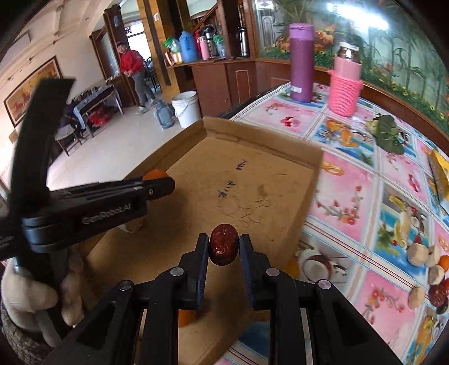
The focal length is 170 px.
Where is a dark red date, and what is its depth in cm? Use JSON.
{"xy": [224, 243], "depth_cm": 11.2}
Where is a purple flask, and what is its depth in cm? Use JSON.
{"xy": [302, 62], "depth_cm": 28.7}
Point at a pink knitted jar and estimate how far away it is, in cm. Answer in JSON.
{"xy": [345, 87], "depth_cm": 25.3}
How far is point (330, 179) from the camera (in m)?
0.203
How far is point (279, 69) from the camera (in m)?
0.994
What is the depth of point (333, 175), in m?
0.206
